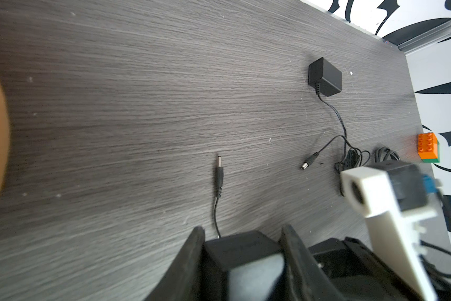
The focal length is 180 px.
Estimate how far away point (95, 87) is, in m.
0.134
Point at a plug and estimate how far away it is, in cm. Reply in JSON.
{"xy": [324, 75], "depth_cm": 25.7}
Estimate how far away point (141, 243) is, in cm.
13.4
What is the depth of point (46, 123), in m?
0.117
